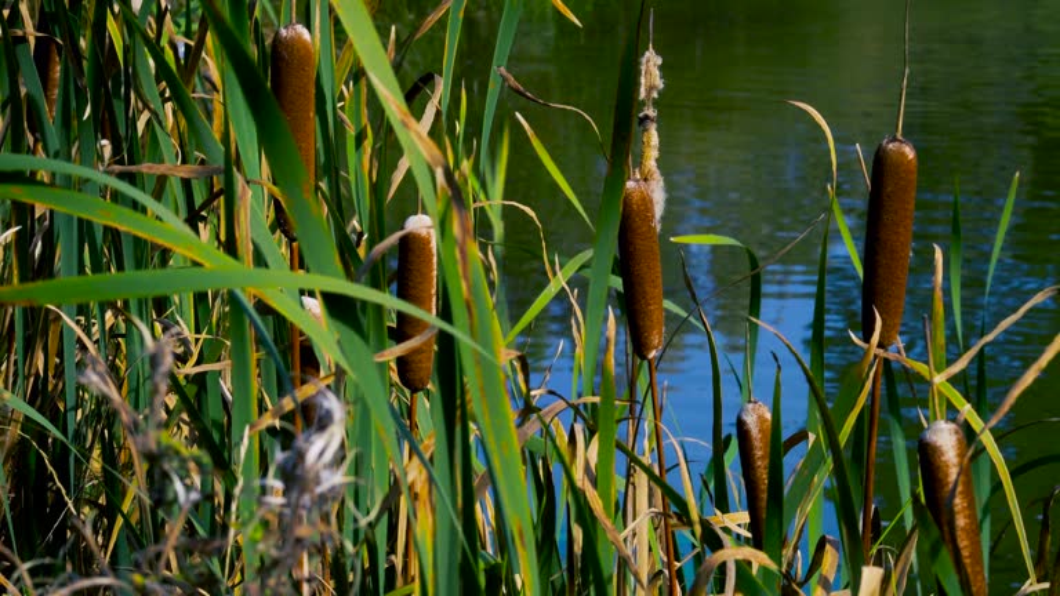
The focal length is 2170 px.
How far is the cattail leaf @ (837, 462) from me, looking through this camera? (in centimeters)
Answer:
146.3cm
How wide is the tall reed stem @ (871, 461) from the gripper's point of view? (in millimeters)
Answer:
8mm
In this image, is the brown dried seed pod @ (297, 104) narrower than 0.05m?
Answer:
Yep
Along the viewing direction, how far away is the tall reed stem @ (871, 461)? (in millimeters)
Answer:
1674mm
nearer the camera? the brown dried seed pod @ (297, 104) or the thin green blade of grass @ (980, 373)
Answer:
The brown dried seed pod
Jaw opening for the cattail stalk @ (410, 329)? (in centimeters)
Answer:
2.4cm
